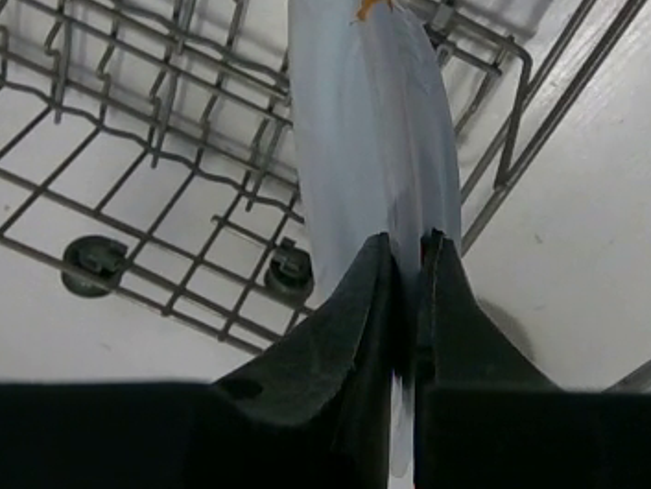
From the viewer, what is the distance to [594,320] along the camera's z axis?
1.371 ft

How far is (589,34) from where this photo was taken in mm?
291

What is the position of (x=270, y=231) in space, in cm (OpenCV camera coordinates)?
(-3.2, -0.9, 45.3)

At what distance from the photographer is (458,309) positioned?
0.103 metres

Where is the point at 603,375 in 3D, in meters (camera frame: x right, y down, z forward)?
(0.176, 0.084, 0.451)

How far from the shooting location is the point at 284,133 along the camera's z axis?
1.275 feet

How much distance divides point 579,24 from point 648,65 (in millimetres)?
36

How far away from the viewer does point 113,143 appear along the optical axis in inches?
17.41

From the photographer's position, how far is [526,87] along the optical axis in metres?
0.299

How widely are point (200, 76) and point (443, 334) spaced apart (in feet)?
1.035

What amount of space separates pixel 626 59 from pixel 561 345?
208 mm

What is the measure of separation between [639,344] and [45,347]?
48.9 centimetres

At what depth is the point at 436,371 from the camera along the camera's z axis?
81 mm

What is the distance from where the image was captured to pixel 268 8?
0.337m

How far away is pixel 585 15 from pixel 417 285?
0.217m

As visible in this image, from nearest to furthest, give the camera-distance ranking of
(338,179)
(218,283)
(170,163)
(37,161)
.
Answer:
(338,179), (170,163), (37,161), (218,283)

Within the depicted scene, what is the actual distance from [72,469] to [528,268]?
39.1 cm

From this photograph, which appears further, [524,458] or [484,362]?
[484,362]

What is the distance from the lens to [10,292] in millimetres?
618

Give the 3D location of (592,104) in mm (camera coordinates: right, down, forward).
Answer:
(122, -64, 316)

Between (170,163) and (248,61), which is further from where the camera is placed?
(170,163)

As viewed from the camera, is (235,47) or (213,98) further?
(213,98)

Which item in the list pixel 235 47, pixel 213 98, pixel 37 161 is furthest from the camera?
pixel 37 161
